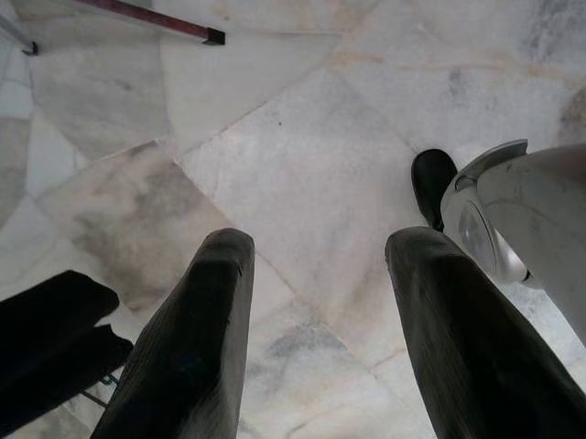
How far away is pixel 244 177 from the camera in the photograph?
651mm

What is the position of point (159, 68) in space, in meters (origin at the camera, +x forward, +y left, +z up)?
(0.653, 0.248, 0.280)

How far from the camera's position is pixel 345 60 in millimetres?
589

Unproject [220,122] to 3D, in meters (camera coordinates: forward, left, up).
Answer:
(0.644, 0.137, 0.180)

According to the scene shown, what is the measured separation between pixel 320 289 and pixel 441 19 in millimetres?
472

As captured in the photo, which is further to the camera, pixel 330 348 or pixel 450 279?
pixel 330 348

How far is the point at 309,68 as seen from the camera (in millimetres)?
601

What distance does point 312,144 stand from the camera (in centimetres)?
61.9

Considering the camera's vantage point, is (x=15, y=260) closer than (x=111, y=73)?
No

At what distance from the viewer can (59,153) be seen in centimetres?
73.8

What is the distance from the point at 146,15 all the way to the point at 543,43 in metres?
0.574

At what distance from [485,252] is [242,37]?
20.60 inches

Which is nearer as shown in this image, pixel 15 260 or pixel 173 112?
pixel 173 112

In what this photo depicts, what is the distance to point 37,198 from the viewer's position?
0.773 metres

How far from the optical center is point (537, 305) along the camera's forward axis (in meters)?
0.588

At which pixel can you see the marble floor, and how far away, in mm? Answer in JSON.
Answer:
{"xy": [302, 137], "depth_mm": 620}

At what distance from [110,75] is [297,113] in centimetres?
36.5

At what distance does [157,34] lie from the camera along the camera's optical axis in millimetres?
644
